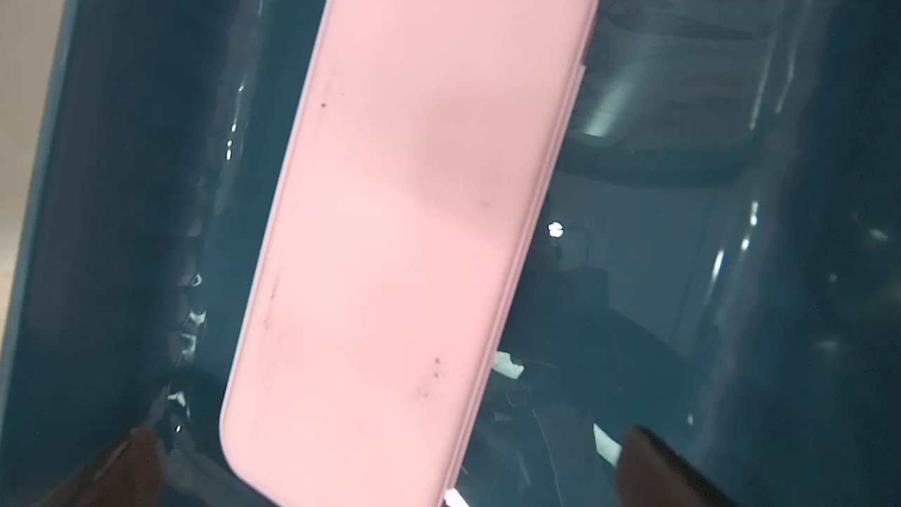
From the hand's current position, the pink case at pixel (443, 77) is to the right.
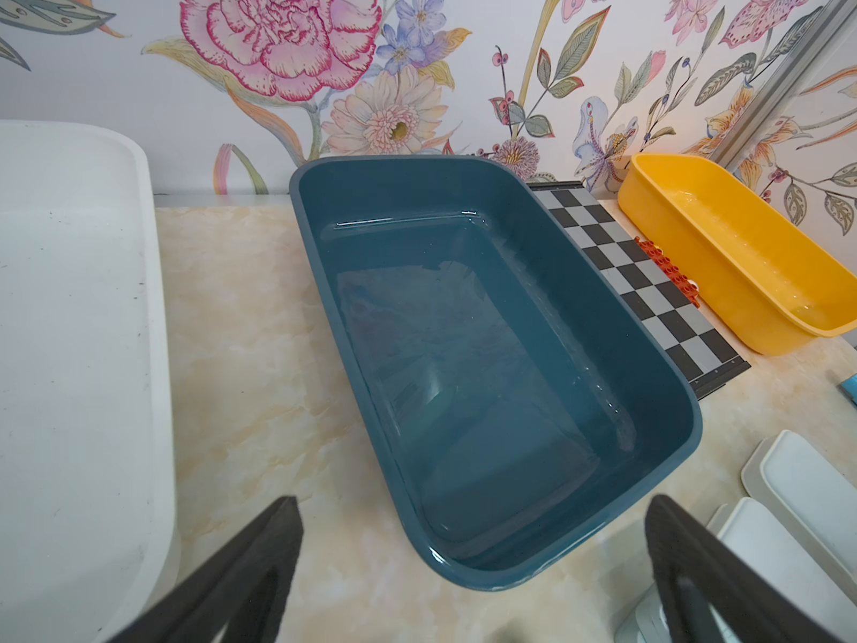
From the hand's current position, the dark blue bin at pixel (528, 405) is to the right.
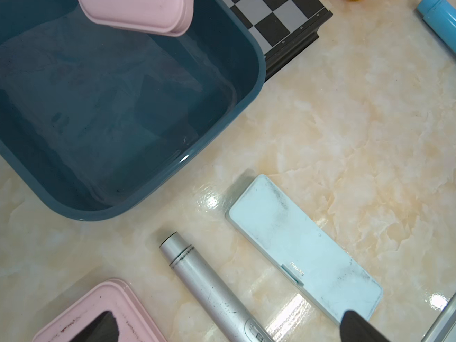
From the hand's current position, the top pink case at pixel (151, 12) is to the left.
